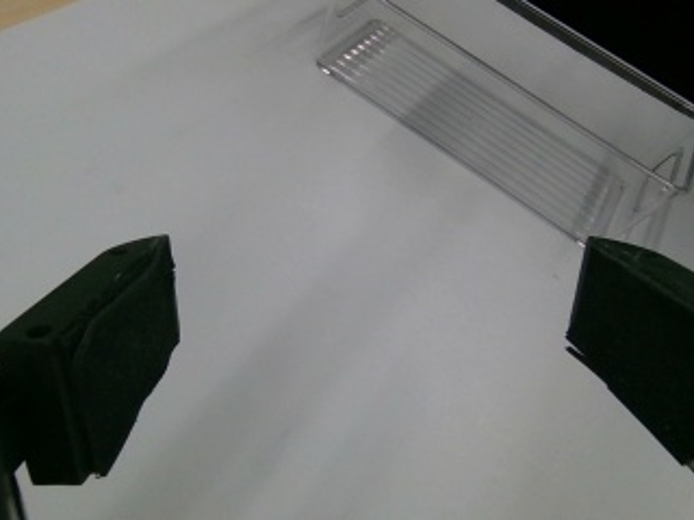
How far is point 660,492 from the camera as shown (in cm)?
25.3

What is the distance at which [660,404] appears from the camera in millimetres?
75

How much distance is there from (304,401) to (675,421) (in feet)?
0.59

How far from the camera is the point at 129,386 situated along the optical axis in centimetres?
7.9

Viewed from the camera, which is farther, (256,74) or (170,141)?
(256,74)

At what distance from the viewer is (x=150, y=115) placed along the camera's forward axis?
296 millimetres

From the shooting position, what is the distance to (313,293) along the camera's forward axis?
261 millimetres

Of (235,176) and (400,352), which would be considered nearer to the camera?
(400,352)

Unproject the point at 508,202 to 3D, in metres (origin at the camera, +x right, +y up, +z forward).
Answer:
(0.115, 0.041, 0.337)

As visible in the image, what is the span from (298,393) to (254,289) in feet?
0.20

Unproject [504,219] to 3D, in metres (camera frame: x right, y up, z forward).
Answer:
(0.109, 0.028, 0.327)

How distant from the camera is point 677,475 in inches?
10.29

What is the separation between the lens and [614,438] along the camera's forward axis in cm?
26.3

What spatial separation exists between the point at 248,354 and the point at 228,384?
0.058 feet

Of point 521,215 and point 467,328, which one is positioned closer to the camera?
point 467,328

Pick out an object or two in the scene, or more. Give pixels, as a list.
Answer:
- tray [538, 120]

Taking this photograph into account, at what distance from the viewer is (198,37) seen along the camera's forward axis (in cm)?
34.2

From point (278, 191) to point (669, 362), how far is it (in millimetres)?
243
